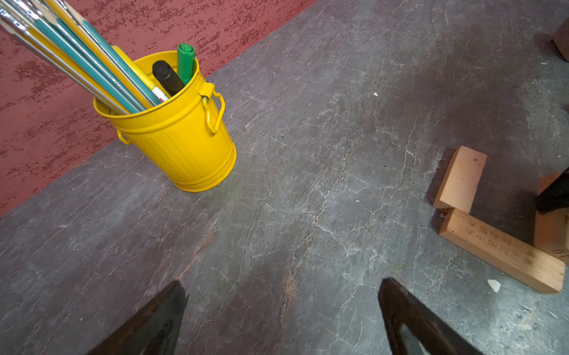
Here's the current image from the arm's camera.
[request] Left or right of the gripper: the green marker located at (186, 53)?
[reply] left
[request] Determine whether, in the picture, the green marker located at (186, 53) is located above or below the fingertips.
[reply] above
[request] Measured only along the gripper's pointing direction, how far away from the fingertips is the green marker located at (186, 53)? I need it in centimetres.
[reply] 14
